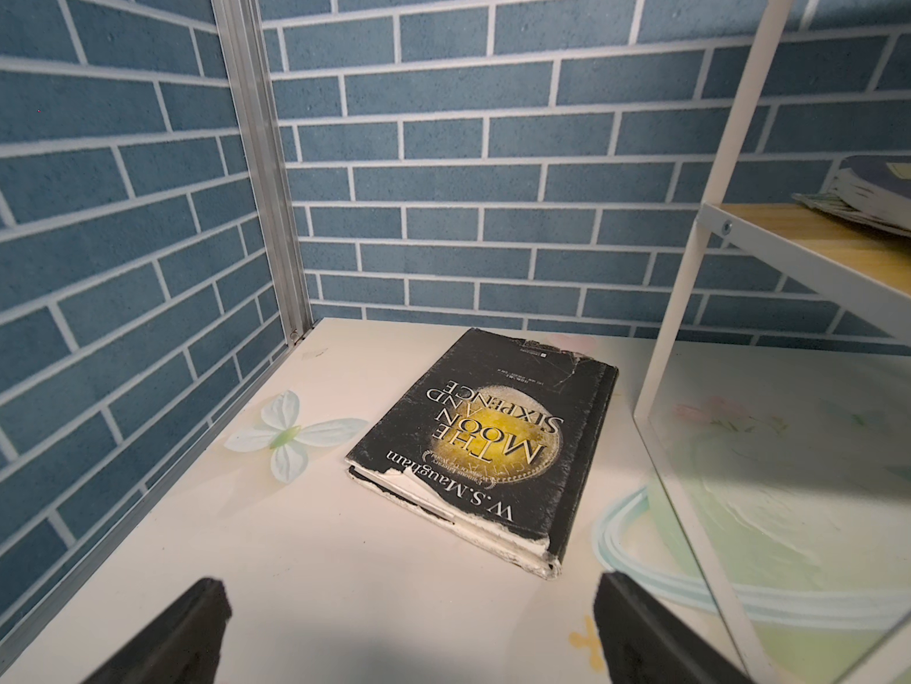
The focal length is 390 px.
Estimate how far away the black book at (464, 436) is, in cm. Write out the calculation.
True span ≈ 15.3 cm
Endpoints: (386, 414), (587, 473)
Span in pixels = √((587 - 386)² + (473 - 414)²) = 209 px
Depth = focal length × true span / span in pixels = 390 × 15.3 / 209 = 28.6 cm
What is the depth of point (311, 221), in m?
0.49
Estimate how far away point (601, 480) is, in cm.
27.8
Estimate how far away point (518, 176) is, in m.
0.42
